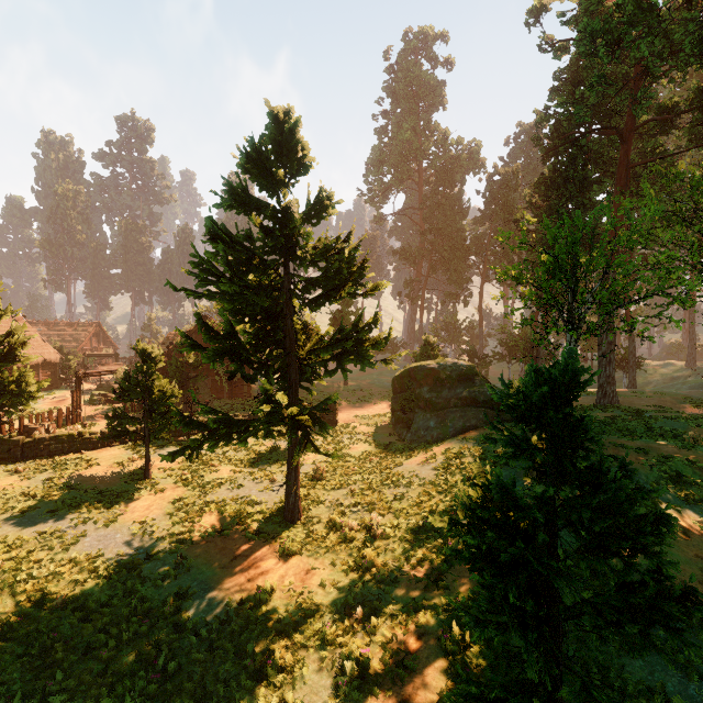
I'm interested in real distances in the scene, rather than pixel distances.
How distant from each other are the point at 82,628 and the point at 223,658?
3.89 m

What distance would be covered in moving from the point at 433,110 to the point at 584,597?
218ft

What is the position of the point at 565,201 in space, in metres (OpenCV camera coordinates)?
(18.56, -13.02, 30.53)

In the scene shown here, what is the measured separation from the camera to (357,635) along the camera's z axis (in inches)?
331

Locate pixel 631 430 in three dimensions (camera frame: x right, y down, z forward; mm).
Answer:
(16093, 4521, 20234)

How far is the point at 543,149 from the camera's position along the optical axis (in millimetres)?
31922

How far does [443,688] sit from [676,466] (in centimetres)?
1283

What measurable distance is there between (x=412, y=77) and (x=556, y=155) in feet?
105

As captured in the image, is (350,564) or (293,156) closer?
(350,564)

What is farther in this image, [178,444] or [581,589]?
[178,444]

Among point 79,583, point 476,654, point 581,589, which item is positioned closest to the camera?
point 476,654

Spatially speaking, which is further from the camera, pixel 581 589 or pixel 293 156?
pixel 293 156

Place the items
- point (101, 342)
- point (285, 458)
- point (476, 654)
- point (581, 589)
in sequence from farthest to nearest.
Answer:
point (101, 342) > point (285, 458) > point (581, 589) > point (476, 654)

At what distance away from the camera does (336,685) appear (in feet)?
23.8

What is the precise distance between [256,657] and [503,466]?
10.7 m

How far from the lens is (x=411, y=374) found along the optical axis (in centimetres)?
2239

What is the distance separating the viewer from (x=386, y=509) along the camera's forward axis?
44.3 feet

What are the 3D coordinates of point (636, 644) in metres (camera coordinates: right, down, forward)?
(3.55, 3.65, 4.38)

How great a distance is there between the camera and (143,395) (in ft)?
50.9

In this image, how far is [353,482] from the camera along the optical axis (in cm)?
1581

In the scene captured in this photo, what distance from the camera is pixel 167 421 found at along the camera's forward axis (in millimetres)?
15203

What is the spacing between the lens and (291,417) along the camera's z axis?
9.49 meters

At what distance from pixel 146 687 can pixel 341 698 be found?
445 centimetres
